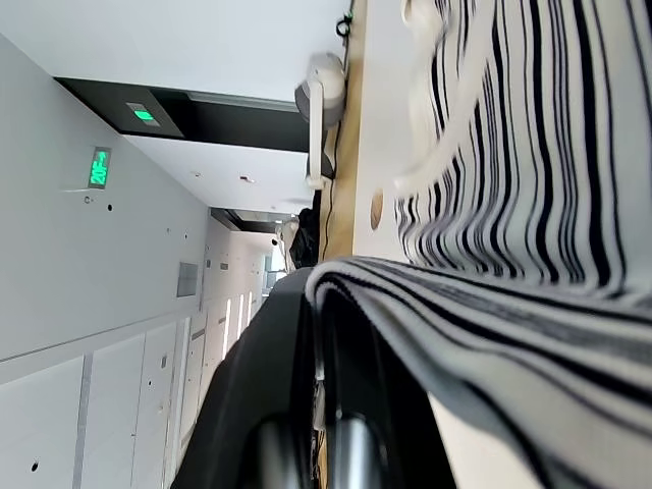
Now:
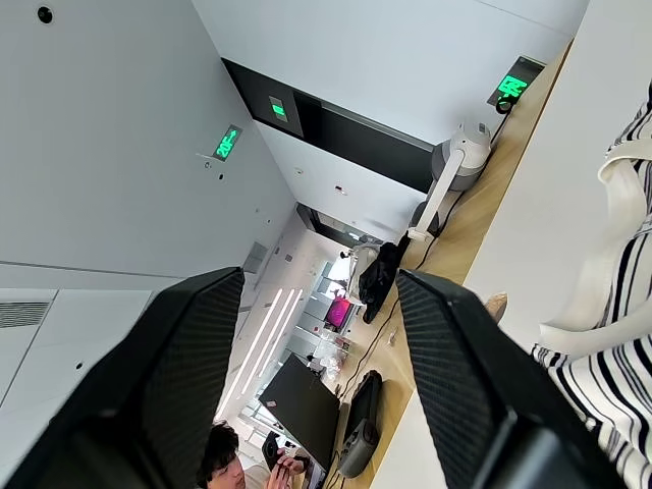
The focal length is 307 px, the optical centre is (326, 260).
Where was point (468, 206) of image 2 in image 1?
[344, 137]
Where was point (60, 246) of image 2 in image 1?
out of view
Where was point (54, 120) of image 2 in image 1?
out of view
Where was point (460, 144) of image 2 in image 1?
[315, 75]
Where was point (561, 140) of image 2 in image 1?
[382, 25]
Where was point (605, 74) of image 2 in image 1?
out of view
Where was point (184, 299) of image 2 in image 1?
on the gripper
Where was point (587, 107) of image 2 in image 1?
out of view
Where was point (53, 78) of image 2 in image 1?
out of view
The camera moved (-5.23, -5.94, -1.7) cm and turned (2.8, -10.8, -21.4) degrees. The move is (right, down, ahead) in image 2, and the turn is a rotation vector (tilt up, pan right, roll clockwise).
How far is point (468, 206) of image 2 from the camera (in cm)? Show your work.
In image 1: (344, 137)
Lens distortion: small
Without the rotation = (344, 137) rotated by (-2.8, 10.8, 21.4) degrees = (444, 175)
Disparity in y = 175 − 206 = -31 px
Pixels from centre = 175 − 260 = -85 px
Depth = (focal length × move down − pixels from centre × move ahead) ÷ disparity = (307 × (-5.94) − (-85) × (-1.7)) ÷ (-31) = (-1823.58 − 144.5) ÷ (-31) = -1968.08 ÷ (-31) = 63.5 cm
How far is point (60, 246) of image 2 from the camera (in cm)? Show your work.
In image 1: out of view, so can't triangulate
Estimated depth ≈ 179.8 cm
